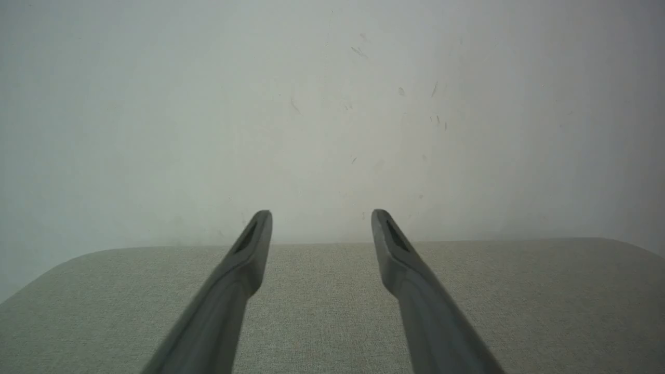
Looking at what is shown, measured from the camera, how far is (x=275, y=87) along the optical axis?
473 mm

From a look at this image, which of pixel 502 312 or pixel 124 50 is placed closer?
pixel 502 312

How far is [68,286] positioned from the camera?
349 mm

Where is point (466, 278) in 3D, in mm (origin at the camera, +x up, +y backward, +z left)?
(-137, -354, -188)

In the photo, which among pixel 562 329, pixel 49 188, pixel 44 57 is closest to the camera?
pixel 562 329

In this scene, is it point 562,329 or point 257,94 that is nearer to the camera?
point 562,329

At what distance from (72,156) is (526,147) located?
937mm

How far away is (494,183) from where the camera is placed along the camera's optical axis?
0.562 metres

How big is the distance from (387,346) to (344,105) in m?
0.388

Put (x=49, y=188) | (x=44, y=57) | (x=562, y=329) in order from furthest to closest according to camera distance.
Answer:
1. (x=49, y=188)
2. (x=44, y=57)
3. (x=562, y=329)

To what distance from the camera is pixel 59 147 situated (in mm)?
498

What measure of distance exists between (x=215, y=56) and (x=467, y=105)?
0.478 m

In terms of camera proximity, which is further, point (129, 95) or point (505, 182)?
point (505, 182)

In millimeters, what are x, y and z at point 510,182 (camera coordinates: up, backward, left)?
(-7, -563, -399)

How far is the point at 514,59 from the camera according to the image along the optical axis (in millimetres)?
474

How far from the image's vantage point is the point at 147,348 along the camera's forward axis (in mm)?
251

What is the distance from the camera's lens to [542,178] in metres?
0.565

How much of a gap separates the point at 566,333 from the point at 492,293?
3.10 inches

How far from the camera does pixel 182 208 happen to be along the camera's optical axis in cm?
55.2

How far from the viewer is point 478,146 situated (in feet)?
1.745

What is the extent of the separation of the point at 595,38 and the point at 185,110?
0.798 m

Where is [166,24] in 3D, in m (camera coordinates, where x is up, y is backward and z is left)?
(0.266, -0.435, 0.282)

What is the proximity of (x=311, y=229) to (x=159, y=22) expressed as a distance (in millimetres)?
480
